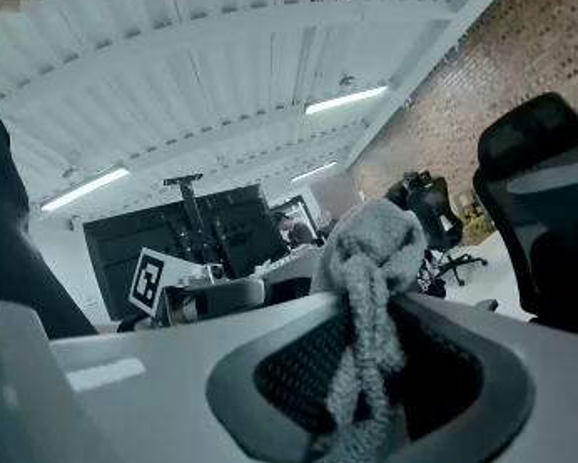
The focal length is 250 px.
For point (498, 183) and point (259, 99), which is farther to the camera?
point (259, 99)

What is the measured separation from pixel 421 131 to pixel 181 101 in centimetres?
329.6

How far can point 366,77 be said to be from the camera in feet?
9.63

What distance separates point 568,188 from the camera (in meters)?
0.40

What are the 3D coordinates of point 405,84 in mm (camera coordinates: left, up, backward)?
(-1611, 2142, -2993)

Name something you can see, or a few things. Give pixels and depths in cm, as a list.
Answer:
- cloth (368,238): 10.8 cm

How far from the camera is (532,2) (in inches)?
36.33

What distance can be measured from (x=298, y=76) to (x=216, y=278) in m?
2.87

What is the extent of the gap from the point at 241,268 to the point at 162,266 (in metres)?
1.34

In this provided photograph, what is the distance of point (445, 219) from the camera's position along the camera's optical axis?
2198mm

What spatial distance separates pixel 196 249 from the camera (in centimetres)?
153.1

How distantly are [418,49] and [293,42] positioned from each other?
6.026 feet

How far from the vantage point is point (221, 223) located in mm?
1685

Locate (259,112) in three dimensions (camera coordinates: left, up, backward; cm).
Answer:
(44.0, 147.7, -310.2)

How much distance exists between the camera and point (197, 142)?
3.15m

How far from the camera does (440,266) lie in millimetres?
2507

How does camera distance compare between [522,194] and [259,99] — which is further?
[259,99]

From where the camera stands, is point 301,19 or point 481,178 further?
point 301,19
